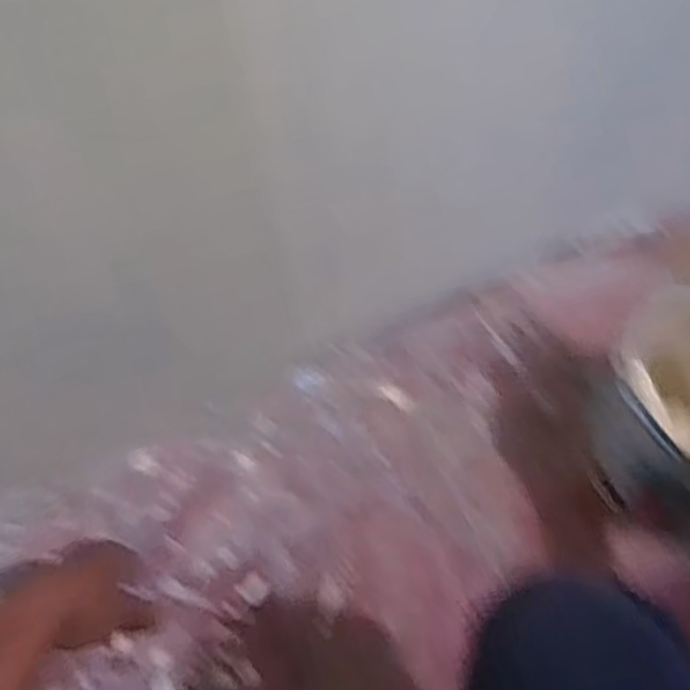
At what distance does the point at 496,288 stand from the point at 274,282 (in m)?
0.284

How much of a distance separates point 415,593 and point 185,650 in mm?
220

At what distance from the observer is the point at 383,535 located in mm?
781

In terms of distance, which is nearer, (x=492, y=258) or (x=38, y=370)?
(x=38, y=370)

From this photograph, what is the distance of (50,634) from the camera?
1.549ft

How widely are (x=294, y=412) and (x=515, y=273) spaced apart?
0.329 meters

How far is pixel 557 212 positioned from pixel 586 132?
11.6cm

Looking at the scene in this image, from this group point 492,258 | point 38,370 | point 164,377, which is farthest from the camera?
point 492,258

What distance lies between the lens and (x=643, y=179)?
0.920 metres

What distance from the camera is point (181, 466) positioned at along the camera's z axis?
0.830 metres

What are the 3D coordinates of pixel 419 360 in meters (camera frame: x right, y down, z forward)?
(0.088, 0.012, 0.862)

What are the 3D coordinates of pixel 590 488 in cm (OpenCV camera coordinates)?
(25.2, 13.7, 78.7)

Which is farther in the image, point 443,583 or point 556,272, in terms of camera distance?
point 556,272

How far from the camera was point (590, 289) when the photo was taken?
0.916 metres

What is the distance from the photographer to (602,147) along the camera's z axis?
0.909 meters

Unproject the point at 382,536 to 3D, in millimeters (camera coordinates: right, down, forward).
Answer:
(37, 182, 781)

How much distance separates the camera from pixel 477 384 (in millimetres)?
848

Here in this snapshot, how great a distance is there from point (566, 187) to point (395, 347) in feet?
1.036

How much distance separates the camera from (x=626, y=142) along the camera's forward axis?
0.905m

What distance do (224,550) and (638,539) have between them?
0.409 m

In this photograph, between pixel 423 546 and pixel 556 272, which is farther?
pixel 556 272

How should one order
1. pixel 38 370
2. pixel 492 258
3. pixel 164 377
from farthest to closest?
pixel 492 258, pixel 164 377, pixel 38 370

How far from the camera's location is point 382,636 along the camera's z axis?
0.736m
